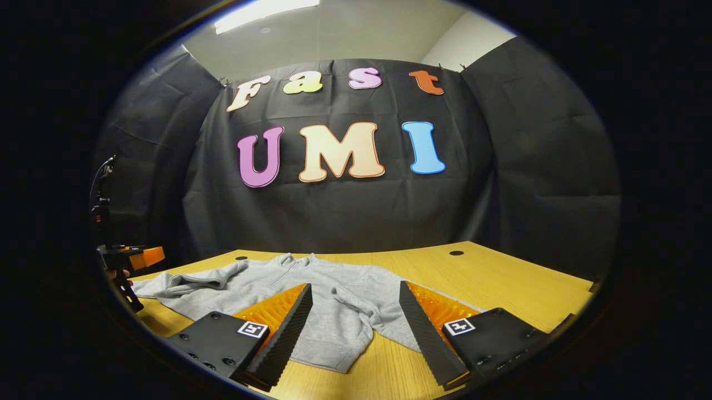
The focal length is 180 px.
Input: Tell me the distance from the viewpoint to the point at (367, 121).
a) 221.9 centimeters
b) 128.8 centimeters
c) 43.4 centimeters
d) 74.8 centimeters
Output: d
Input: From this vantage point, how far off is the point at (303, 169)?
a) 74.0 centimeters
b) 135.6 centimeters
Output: a
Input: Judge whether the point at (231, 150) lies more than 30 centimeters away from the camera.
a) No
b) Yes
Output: b
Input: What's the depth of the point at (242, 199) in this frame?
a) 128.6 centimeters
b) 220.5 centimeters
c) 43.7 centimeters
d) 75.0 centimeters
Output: d
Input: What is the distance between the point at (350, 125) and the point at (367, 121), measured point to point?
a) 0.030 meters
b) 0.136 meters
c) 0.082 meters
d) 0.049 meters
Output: c
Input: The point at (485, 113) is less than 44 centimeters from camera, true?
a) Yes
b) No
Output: b
